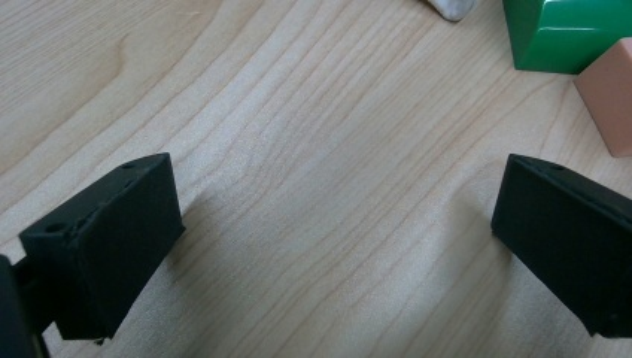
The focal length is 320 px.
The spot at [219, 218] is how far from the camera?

Close to 9.7 centimeters.

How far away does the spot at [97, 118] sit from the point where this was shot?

Around 10.8 centimeters.

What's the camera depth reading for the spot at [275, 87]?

Its depth is about 11.4 centimeters.

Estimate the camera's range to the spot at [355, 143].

10.6 centimeters, roughly.

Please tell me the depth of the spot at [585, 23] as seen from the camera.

It's 10.5 centimeters away.

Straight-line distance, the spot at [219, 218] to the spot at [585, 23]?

Roughly 13.2 centimeters.

